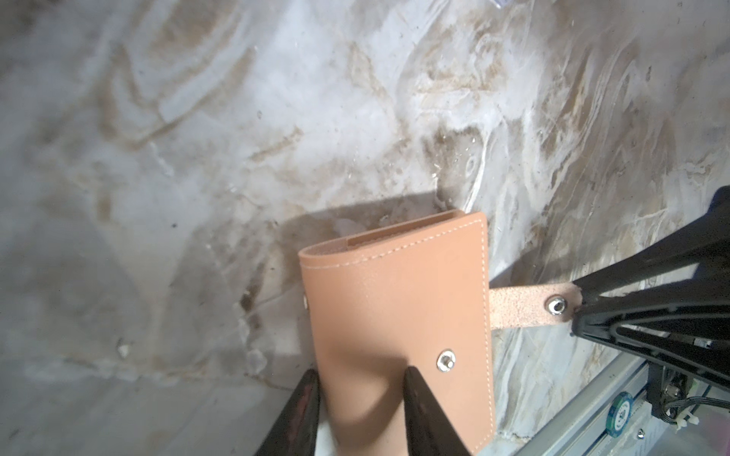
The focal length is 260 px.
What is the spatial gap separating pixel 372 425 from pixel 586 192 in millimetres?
181

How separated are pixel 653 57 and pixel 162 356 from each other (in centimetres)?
31.3

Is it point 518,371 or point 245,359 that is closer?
point 245,359

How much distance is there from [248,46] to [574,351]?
25.2 cm

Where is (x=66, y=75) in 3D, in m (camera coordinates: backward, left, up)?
(-0.060, 0.069, 0.036)

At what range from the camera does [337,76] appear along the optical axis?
87 mm

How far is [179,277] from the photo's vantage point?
0.247 ft

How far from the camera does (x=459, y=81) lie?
109 millimetres

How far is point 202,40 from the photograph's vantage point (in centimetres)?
7.0

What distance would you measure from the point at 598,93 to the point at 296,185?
188mm

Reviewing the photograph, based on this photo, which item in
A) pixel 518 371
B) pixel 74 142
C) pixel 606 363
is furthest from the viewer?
pixel 606 363

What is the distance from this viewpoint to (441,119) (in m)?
0.108

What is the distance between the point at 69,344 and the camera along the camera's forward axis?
6.7 cm

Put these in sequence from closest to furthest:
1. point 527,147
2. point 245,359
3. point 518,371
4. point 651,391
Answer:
point 245,359 → point 527,147 → point 518,371 → point 651,391

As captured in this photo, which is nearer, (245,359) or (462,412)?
(245,359)

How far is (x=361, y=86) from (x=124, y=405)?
119 mm

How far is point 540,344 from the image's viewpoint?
16.4 centimetres

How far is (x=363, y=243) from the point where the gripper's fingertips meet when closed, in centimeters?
4.9

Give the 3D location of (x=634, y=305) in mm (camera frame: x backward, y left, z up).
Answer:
(-109, -117, -26)

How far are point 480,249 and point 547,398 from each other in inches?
5.78

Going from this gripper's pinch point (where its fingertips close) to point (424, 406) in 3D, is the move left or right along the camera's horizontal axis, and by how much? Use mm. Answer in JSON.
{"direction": "right", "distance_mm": 19}

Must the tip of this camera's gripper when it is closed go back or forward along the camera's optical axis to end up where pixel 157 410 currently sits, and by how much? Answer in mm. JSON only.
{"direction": "back", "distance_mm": 17}

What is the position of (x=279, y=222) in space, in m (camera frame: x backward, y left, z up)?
(-0.085, 0.027, 0.005)

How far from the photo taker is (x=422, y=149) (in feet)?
0.346

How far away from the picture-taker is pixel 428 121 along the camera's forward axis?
0.345 feet

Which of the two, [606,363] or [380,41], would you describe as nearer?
[380,41]

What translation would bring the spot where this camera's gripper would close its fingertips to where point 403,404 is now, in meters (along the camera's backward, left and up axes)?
(0.000, -0.017, -0.005)
